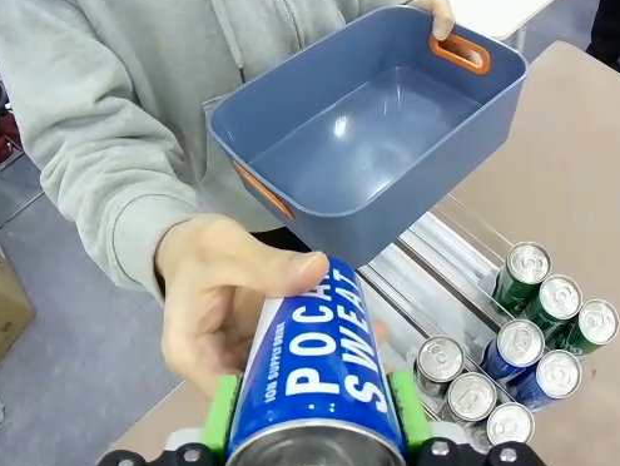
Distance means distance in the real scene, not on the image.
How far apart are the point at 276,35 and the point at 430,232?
1.162ft

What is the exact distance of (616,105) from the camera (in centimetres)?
70.1

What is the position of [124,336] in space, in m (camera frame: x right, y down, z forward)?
(-0.744, 0.407, 1.667)

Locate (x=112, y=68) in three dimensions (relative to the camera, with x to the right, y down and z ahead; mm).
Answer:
(-185, -156, 376)

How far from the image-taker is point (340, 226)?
33.2 cm

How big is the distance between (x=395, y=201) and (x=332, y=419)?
0.276 meters

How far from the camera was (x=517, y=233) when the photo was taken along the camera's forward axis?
62.5cm

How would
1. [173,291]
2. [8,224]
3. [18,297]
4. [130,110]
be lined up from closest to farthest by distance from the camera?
[173,291] → [130,110] → [18,297] → [8,224]

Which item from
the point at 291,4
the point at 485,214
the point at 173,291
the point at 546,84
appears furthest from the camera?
the point at 546,84

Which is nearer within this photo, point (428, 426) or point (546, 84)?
point (428, 426)

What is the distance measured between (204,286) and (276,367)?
113 mm

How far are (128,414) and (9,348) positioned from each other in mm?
775

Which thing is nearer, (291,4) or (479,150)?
(479,150)

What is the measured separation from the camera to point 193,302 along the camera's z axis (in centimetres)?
22.5

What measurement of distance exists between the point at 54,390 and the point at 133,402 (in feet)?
1.360

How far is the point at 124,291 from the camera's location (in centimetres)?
176.2

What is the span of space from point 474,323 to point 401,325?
0.100 m

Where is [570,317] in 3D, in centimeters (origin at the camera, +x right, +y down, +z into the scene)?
(28.0, 8.8, 42.2)

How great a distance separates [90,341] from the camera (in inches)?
66.23

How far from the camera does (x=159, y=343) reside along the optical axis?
1625 mm

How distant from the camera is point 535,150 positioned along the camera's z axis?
686 mm

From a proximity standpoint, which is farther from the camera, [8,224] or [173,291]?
[8,224]

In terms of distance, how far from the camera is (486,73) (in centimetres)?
44.1
